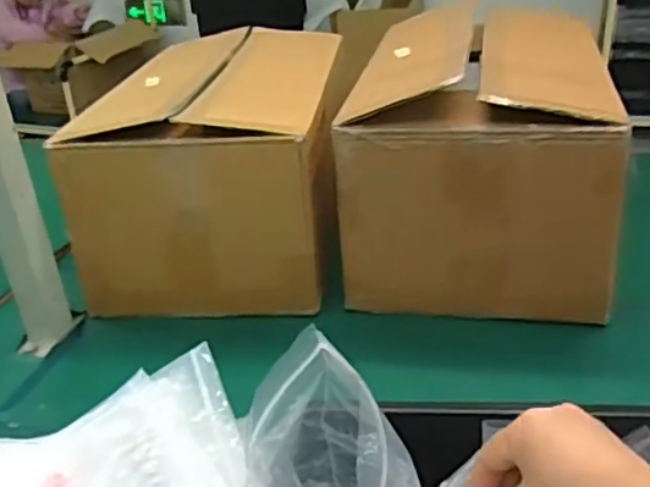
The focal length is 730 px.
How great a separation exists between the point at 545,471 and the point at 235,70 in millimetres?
755

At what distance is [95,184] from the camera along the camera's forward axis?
0.81m

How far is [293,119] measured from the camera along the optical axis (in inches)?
32.30

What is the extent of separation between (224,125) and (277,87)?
16.6 cm

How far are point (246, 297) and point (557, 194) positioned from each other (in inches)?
14.11

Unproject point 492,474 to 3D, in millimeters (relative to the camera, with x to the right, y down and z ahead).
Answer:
(105, 144, 453)

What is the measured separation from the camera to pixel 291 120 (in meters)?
0.82

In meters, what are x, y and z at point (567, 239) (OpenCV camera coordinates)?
(0.263, -0.004, 0.795)

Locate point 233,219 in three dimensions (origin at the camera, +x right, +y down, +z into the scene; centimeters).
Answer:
(-10.1, -2.7, 80.8)

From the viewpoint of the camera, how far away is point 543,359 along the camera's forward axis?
856 mm

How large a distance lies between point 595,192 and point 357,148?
251 mm

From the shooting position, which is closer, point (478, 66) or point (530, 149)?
point (530, 149)

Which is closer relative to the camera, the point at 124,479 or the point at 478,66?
the point at 124,479

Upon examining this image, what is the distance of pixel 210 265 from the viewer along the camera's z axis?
81.9 centimetres

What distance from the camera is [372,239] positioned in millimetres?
810

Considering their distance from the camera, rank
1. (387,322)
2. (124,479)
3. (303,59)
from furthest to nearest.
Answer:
1. (303,59)
2. (387,322)
3. (124,479)

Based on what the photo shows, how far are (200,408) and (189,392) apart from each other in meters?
0.02

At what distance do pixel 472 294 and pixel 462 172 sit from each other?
0.17 m

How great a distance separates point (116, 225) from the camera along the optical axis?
820 mm

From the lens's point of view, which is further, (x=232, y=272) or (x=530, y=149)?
(x=232, y=272)

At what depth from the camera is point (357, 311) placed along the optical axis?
2.960 feet

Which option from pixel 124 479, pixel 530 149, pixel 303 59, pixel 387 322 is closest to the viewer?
pixel 124 479

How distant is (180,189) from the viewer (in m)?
0.79
